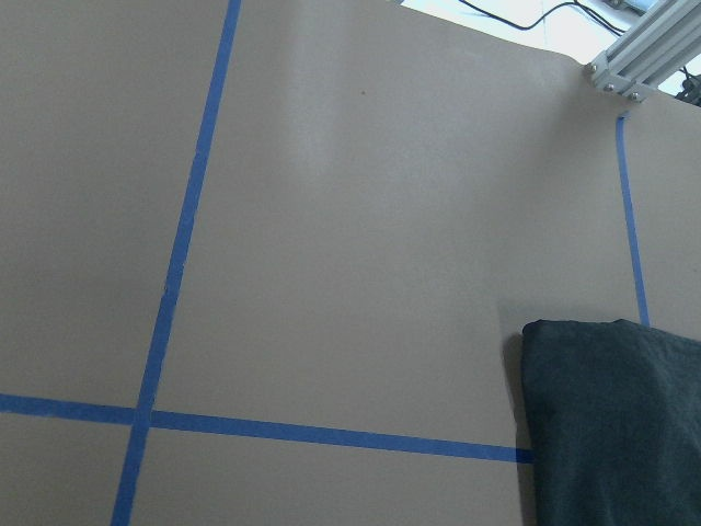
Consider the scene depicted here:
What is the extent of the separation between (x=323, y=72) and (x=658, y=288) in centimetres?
36.3

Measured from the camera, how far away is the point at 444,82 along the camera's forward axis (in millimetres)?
476

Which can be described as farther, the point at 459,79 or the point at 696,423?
the point at 459,79

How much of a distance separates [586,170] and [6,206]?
1.587ft

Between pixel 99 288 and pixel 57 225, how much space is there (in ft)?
0.168

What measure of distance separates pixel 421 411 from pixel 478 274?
0.123 meters

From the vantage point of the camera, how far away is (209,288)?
0.347 meters

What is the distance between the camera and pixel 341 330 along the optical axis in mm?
365

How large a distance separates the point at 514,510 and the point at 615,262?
0.241 metres

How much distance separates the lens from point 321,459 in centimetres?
33.2

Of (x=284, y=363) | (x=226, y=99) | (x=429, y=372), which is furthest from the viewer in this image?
(x=226, y=99)

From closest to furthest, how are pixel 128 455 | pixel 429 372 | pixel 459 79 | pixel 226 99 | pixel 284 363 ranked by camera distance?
pixel 128 455 → pixel 284 363 → pixel 429 372 → pixel 226 99 → pixel 459 79

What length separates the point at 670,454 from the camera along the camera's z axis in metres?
0.390

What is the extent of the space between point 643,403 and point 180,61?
446 millimetres

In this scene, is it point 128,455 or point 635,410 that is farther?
point 635,410

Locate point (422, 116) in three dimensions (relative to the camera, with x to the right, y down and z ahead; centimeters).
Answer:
(6.3, -13.3, 45.4)

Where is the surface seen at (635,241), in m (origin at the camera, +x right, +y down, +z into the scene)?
(0.270, -0.023, 0.483)

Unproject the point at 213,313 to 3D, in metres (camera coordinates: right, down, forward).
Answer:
(-0.093, 0.032, 0.342)

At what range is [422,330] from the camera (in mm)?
385

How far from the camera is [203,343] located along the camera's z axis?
33.4 centimetres

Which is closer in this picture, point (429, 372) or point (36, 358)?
point (36, 358)

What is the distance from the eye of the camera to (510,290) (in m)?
0.422

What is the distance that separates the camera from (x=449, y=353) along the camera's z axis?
38.6 cm
